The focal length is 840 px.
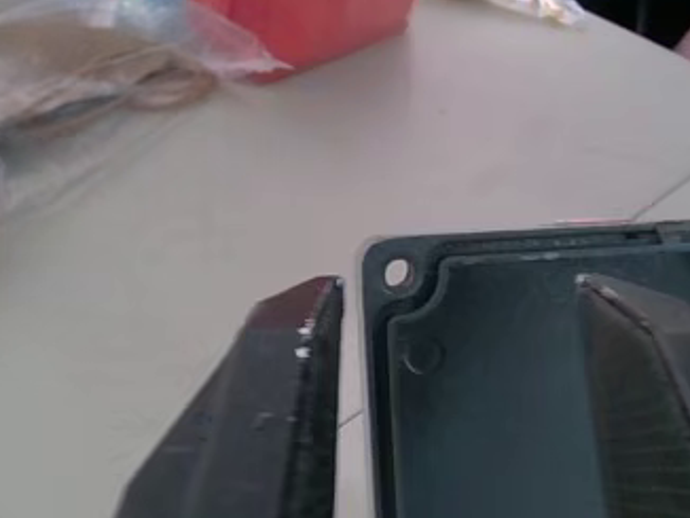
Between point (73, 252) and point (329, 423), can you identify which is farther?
point (73, 252)

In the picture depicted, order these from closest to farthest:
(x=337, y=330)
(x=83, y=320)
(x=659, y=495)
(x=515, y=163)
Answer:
1. (x=659, y=495)
2. (x=337, y=330)
3. (x=83, y=320)
4. (x=515, y=163)

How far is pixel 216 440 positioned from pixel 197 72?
1.506ft

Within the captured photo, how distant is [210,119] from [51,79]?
0.090 m

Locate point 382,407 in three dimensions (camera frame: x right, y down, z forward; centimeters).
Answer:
(0.5, 1.9, 11.0)

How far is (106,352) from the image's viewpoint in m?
0.334

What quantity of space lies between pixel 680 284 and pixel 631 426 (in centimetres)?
4.6

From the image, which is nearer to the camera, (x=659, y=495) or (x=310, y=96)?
(x=659, y=495)

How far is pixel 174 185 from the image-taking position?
43.1 cm

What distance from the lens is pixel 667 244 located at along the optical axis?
11.4cm

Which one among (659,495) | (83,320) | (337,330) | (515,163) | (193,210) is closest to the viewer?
(659,495)

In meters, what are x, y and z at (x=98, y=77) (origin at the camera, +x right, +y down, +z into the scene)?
(-0.134, -0.100, 0.458)

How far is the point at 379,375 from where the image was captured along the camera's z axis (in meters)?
0.110

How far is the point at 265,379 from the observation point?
0.072 meters

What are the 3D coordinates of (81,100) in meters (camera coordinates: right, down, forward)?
(-0.140, -0.085, 0.445)

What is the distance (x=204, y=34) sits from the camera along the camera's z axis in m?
0.502

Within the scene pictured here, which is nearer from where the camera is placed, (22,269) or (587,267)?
(587,267)

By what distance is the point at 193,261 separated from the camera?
0.385 m

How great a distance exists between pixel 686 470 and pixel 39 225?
369 mm

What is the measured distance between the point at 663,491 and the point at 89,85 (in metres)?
0.431

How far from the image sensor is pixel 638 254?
11.5 centimetres

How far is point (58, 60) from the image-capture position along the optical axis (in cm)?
45.0

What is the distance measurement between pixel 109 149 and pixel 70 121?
0.024 meters
